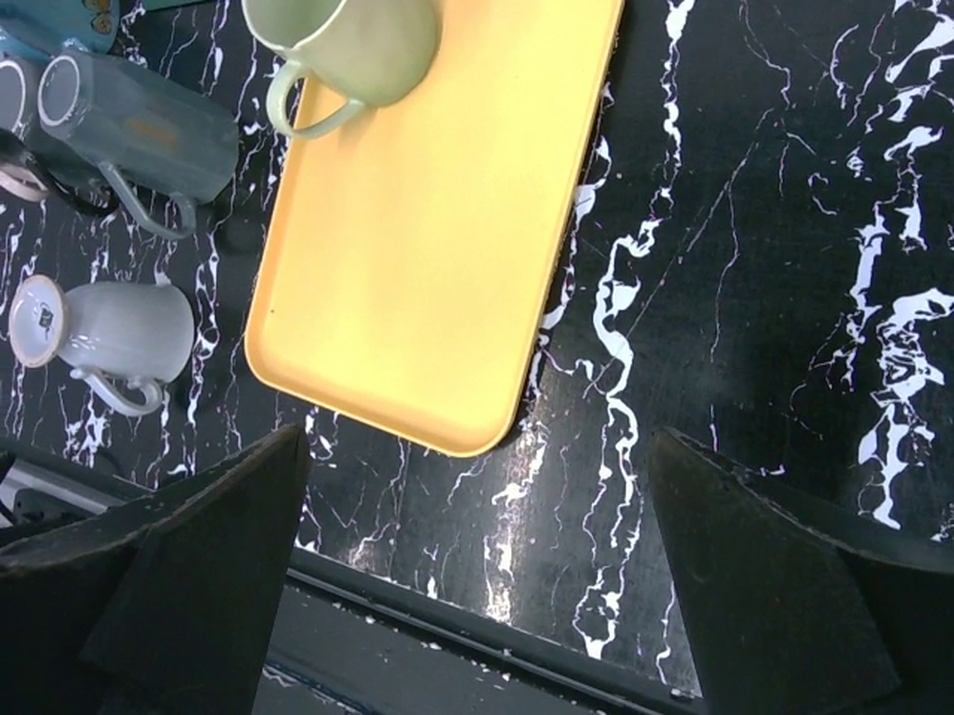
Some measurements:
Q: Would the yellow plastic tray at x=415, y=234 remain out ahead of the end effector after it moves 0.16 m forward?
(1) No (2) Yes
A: (2)
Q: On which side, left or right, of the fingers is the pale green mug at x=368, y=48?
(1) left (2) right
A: (1)
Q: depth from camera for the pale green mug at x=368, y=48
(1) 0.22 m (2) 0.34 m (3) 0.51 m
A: (2)
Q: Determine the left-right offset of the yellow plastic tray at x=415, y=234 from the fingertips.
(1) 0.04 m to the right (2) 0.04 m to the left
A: (2)
